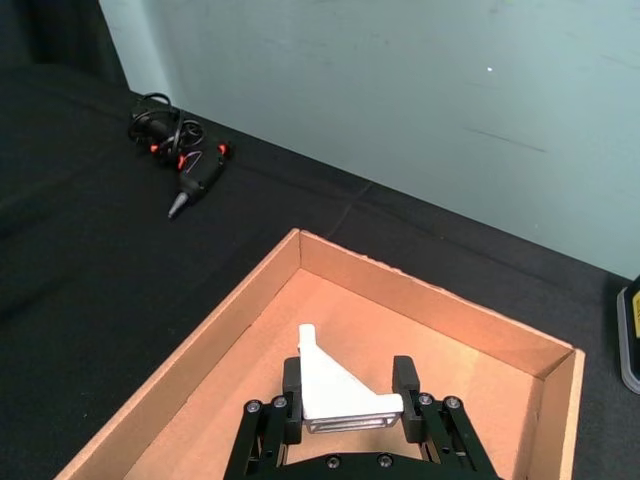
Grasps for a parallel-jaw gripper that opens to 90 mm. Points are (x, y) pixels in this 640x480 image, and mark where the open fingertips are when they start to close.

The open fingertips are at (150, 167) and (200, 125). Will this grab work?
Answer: Yes

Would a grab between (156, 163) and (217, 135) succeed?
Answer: Yes

